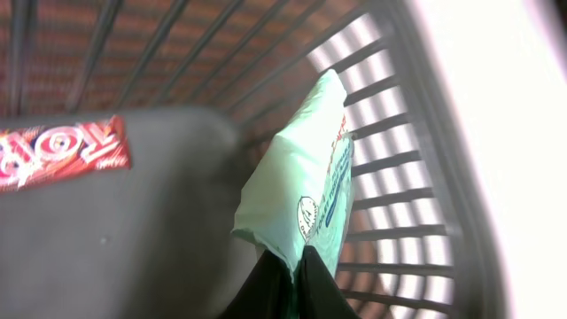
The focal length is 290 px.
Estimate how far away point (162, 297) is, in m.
0.280
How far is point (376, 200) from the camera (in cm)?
29.1
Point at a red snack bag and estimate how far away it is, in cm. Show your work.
Location: (48, 154)
Edge pixels: (59, 126), (65, 177)
Size in the image = √((65 − 59)² + (177 − 126)²) = 51 px
Real size ≈ 4.4 cm
Distance from the camera = focal length × real size ÷ size in the image = 290 × 4.4 ÷ 51 = 25.0 cm
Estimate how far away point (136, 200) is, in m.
0.285
